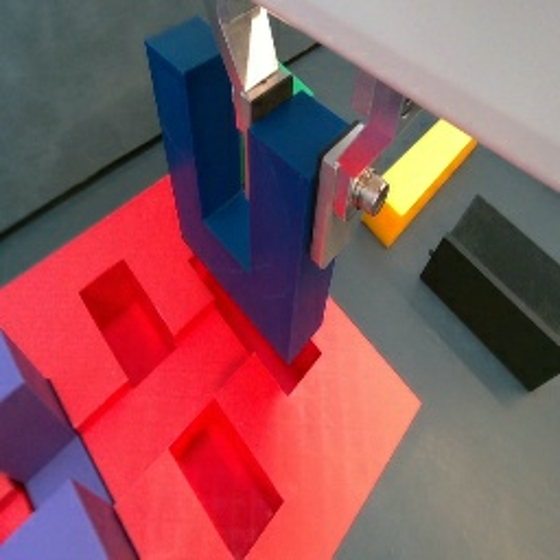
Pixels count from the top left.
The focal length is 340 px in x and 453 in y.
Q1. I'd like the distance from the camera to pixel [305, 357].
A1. Approx. 25.4cm.

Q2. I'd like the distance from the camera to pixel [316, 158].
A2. Approx. 12.0cm.

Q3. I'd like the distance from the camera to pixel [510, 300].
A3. Approx. 27.6cm.

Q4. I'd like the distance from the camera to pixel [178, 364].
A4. Approx. 22.7cm.

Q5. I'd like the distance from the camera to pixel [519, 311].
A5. Approx. 27.4cm.

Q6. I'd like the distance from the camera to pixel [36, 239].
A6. Approx. 30.8cm.

